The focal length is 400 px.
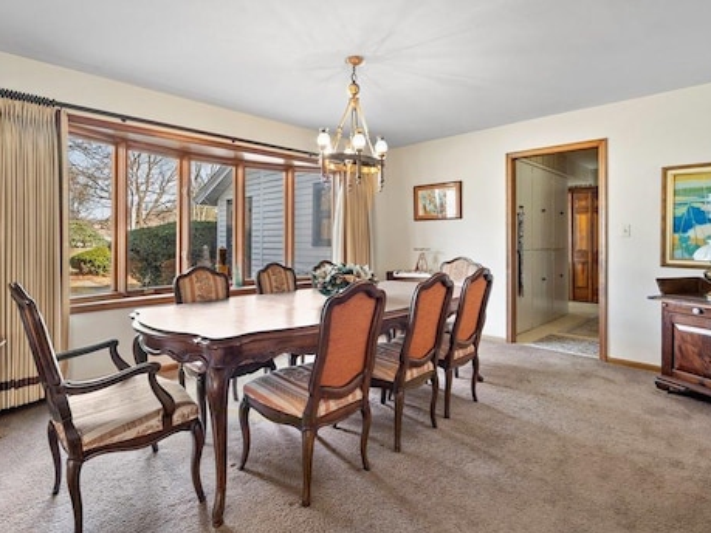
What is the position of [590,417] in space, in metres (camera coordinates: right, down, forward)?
(1.62, 1.03, 2.94)

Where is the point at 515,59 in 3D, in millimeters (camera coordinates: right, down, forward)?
(1174, -1541, 2940)

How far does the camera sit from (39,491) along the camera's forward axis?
76.5 inches

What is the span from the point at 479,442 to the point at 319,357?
1323 millimetres

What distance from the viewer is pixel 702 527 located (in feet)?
6.18

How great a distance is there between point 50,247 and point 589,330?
20.2 ft

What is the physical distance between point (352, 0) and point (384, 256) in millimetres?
4145

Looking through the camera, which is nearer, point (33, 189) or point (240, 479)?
point (240, 479)

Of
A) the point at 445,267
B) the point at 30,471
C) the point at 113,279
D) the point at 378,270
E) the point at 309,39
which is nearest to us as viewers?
the point at 30,471

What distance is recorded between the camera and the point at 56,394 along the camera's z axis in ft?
5.08

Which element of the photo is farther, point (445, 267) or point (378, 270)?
point (378, 270)

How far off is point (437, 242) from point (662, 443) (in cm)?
323

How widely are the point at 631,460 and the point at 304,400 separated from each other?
73.7 inches

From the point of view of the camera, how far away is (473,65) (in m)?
3.03

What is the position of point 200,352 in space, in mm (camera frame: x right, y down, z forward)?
(-745, 405, 1888)

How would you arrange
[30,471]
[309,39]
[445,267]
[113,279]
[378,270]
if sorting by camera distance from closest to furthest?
[30,471], [309,39], [113,279], [445,267], [378,270]

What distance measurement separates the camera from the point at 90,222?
3.33 meters

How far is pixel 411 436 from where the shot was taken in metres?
2.62

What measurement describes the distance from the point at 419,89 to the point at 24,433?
3.90 metres

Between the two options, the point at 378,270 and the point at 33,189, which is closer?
the point at 33,189

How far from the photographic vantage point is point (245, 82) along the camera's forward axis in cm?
325

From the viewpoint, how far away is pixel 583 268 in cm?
761

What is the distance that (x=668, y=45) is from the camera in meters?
2.78
